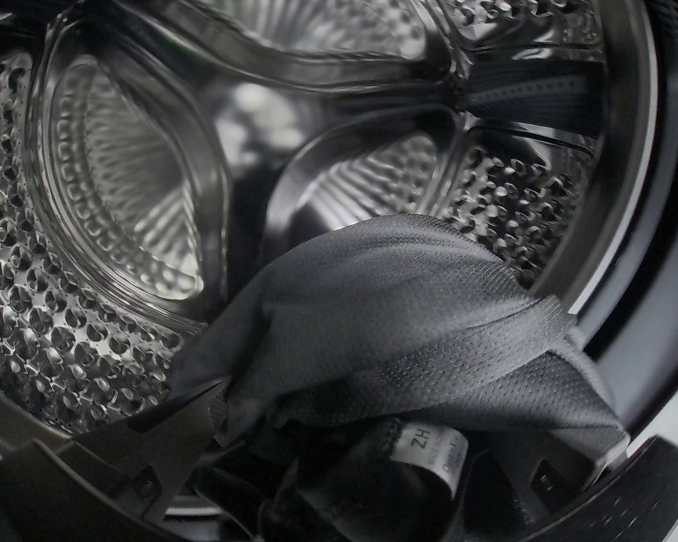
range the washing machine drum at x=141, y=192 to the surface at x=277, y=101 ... 14 cm
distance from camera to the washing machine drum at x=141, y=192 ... 16 cm
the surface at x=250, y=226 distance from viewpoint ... 20 cm
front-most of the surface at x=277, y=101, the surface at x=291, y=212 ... the surface at x=277, y=101
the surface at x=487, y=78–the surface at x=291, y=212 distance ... 25 cm
